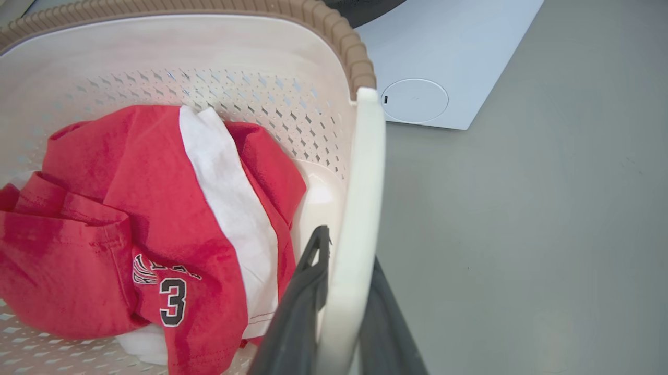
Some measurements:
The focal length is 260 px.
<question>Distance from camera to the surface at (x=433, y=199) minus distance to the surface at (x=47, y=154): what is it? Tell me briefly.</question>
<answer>9.1 in behind.</answer>
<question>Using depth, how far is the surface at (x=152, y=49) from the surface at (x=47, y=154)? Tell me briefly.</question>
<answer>roughly 4.4 in</answer>
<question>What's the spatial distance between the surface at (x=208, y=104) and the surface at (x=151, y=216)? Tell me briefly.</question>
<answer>Straight line: 3.7 in.</answer>
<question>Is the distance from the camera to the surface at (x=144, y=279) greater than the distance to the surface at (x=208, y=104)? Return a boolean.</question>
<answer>false</answer>
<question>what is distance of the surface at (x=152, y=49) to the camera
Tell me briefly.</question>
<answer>Maybe 6.7 in.</answer>
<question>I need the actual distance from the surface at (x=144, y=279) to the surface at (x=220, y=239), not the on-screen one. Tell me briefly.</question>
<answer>Around 2.3 in.</answer>
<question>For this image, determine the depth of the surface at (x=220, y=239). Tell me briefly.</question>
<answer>The camera is 6.9 in from the surface at (x=220, y=239).</answer>
